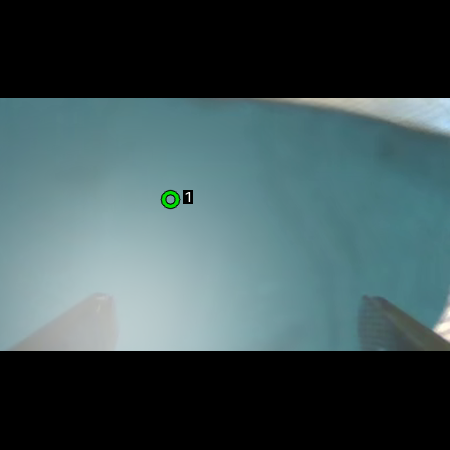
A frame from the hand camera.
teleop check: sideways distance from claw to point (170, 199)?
left 3.7 centimetres

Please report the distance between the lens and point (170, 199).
approximately 20.5 centimetres

